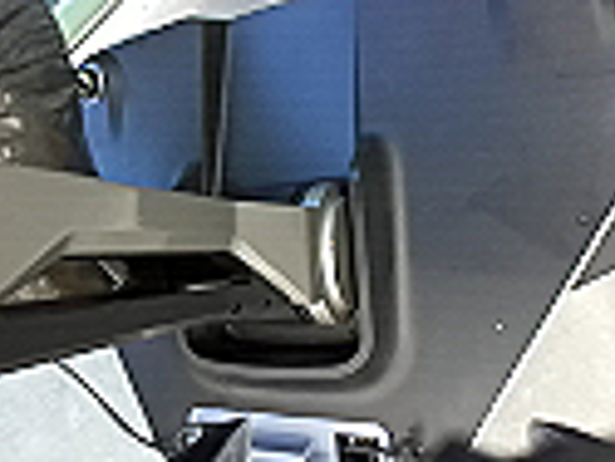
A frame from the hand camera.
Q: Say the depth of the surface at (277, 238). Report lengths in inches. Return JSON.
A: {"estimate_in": 11.7}
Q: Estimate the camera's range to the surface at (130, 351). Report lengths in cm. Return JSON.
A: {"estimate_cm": 52.1}
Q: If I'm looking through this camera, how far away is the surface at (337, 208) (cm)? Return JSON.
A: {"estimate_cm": 35.7}
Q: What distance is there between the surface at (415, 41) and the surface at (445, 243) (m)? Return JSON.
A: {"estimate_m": 0.188}
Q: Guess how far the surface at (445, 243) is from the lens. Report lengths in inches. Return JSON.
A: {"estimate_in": 14.7}
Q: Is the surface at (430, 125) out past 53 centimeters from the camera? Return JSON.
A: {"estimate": false}
